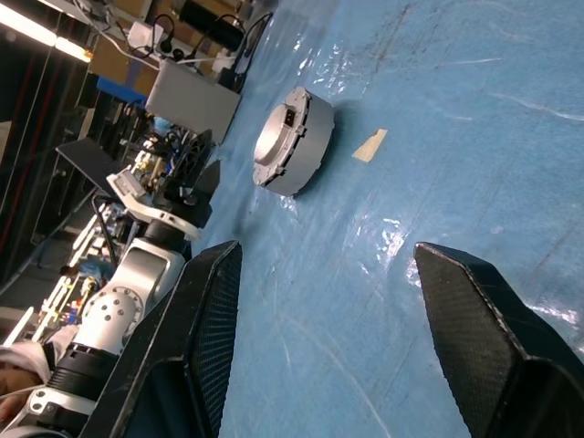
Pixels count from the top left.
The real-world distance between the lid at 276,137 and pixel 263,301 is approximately 13.8 centimetres.
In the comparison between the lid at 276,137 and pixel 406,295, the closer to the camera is pixel 406,295.
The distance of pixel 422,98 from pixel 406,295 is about 12.3 centimetres.
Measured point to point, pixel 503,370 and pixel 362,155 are 20.8 centimetres apart.
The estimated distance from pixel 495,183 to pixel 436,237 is 3.6 centimetres.
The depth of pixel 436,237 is 17.4 centimetres.
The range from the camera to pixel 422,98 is 22.0 centimetres.
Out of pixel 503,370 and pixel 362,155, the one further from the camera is pixel 362,155.
